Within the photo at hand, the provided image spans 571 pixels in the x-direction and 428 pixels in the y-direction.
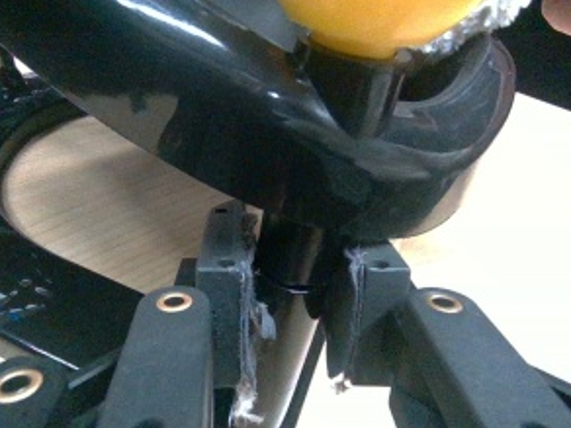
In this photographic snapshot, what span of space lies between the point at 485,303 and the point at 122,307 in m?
0.16

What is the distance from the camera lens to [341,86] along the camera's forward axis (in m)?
0.07

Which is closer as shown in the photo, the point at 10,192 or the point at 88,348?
the point at 88,348

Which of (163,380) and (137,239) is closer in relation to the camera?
(163,380)

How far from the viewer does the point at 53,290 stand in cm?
15.2

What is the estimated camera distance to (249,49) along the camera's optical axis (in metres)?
0.07

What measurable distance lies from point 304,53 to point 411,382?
0.185 ft

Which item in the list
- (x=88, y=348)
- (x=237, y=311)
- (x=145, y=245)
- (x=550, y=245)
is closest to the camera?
(x=237, y=311)

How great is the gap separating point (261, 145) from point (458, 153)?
39 millimetres

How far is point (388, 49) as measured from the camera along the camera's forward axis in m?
0.06

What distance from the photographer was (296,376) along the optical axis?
0.10 metres

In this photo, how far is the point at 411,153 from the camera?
0.246 feet

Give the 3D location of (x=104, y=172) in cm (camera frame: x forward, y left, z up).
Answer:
(23.1, 10.2, 2.3)

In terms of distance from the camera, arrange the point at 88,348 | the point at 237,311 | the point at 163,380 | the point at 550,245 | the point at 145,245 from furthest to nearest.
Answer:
1. the point at 550,245
2. the point at 145,245
3. the point at 88,348
4. the point at 237,311
5. the point at 163,380

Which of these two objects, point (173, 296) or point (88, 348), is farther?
point (88, 348)

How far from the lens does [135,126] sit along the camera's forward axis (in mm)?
68

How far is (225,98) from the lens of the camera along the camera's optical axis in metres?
0.07

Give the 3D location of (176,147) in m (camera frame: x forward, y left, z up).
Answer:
(0.068, 0.018, 0.011)

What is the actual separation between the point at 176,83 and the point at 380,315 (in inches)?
2.24

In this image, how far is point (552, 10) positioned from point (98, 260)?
0.699ft

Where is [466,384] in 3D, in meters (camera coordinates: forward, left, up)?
(0.057, -0.023, -0.022)

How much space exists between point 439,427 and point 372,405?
93 millimetres

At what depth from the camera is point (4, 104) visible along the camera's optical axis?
9.62 inches
